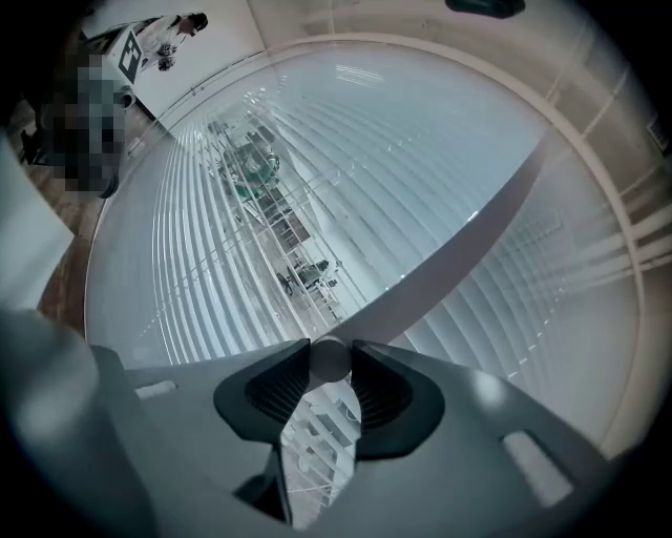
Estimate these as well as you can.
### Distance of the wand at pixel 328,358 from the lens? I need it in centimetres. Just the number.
9.2

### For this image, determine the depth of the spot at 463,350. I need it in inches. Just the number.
5.3

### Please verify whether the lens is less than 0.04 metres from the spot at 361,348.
No

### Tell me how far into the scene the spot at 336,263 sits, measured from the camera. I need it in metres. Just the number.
0.183

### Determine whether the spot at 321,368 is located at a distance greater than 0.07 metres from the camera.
Yes

